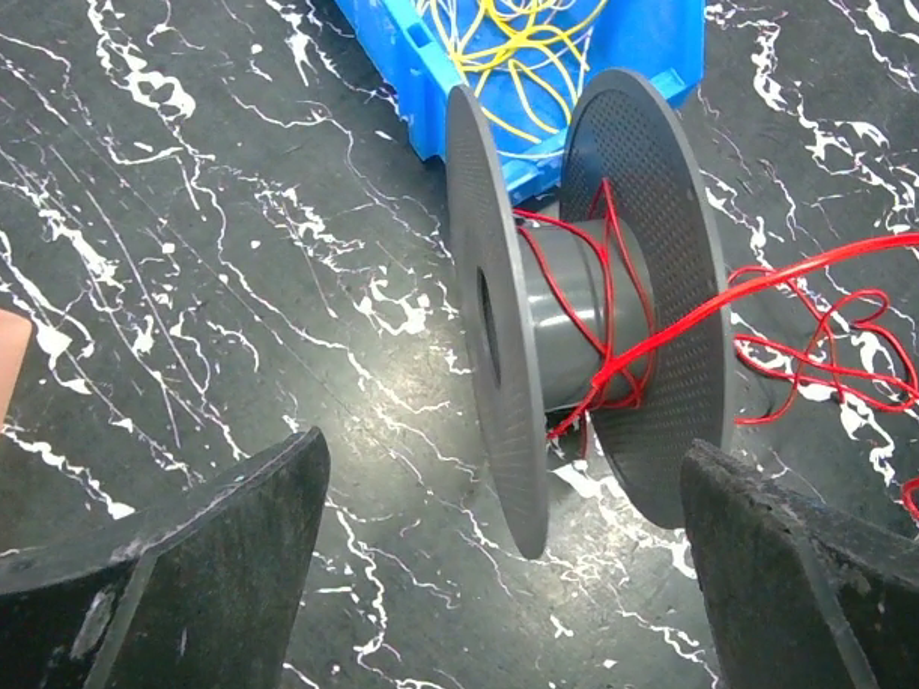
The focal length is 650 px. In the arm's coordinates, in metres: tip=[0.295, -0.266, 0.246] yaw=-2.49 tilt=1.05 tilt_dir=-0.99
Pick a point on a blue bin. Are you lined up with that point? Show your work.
Blue bin: pixel (646, 30)
Spot straight below the gripper: (449, 466)
Error right in the picture: about 0.105 m
Error up in the picture: about 0.246 m
Picture right, in the arm's axes = (cos(yaw), sin(yaw)) = (cos(-2.49), sin(-2.49)) = (-0.795, -0.606)
Picture up, in the arm's axes = (-sin(yaw), cos(yaw)) = (0.606, -0.795)
Move = error right * picture right + error up * picture up = 0.105 * (-0.795, -0.606) + 0.246 * (0.606, -0.795) = (0.066, -0.259) m
New position = tip + move = (0.295, -0.266) + (0.066, -0.259) = (0.361, -0.525) m
Length of the move = sqrt(0.066^2 + (-0.259)^2) = 0.267 m
Lined up (within 0.02 m)? 0.267 >= 0.02, so no
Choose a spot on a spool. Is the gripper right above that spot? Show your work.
Spool: pixel (668, 417)
Spot straight below the gripper: (449, 466)
Error right in the picture: about 0.076 m
Error up in the picture: about 0.016 m
Picture right, in the arm's axes = (cos(yaw), sin(yaw)) = (cos(-2.49), sin(-2.49)) = (-0.795, -0.606)
Picture up, in the arm's axes = (-sin(yaw), cos(yaw)) = (0.606, -0.795)
Move = error right * picture right + error up * picture up = 0.076 * (-0.795, -0.606) + 0.016 * (0.606, -0.795) = (-0.051, -0.059) m
New position = tip + move = (0.295, -0.266) + (-0.051, -0.059) = (0.244, -0.325) m
Length of the move = sqrt((-0.051)^2 + (-0.059)^2) = 0.078 m
Lined up (within 0.02 m)? 0.078 >= 0.02, so no
